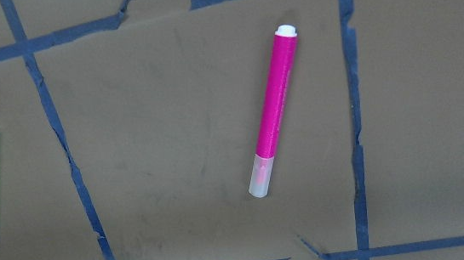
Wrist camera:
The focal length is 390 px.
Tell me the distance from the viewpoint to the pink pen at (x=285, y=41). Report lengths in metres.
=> 0.272 metres.
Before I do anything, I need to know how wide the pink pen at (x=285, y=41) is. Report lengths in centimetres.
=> 1.5 centimetres.
